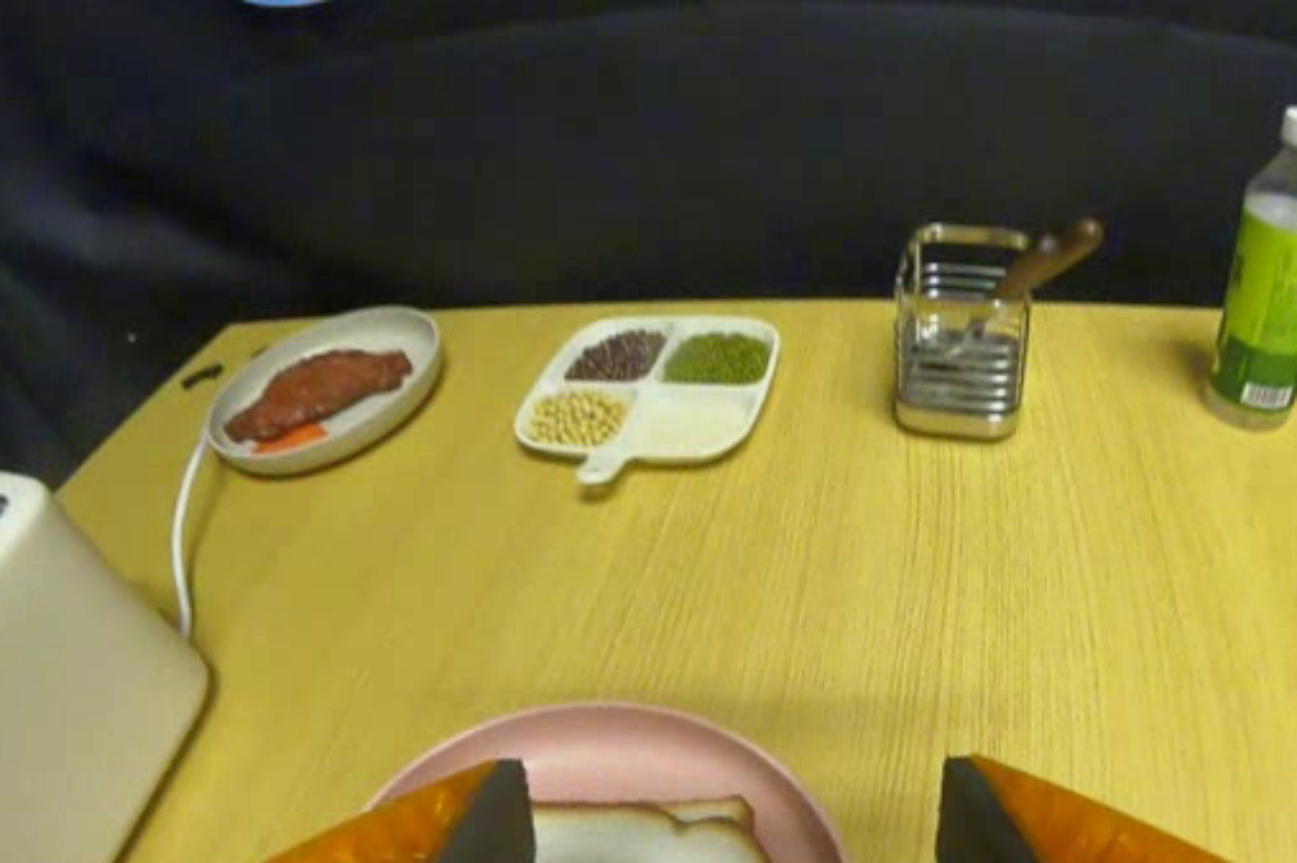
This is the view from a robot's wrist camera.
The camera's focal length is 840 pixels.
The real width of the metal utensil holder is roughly 7.3 cm.
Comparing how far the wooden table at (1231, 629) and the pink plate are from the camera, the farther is the wooden table.
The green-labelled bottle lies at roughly 37.1 cm from the camera.
